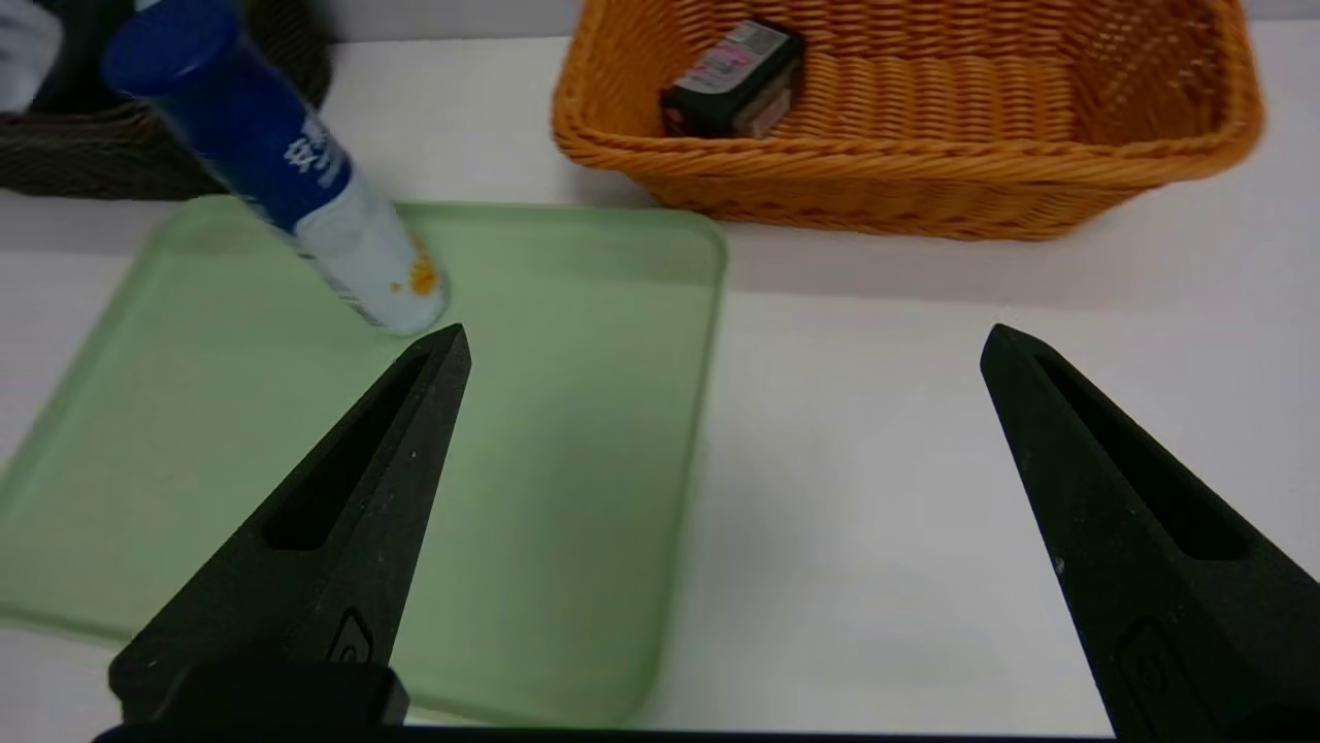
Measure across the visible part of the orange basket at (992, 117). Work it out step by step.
True size ≈ 29.3 cm
Opposite edges: (554, 119), (1261, 119)
Size in the image = 1261 - 554 = 707 px
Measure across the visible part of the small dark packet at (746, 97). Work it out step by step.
True size ≈ 5.4 cm
Opposite edges: (705, 53), (773, 126)
Size in the image = √((773 - 705)² + (126 - 53)²) = 100 px
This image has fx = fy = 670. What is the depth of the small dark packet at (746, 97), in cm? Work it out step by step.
Depth = focal length × true size / size in the image = 670 × 5.4 / 100 = 36.2 cm
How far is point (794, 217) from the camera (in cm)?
36.4
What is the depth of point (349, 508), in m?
0.077
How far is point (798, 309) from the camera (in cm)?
35.3
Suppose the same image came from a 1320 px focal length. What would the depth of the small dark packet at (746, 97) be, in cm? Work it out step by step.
Depth = focal length × true size / size in the image = 1320 × 5.4 / 100 = 71.3 cm
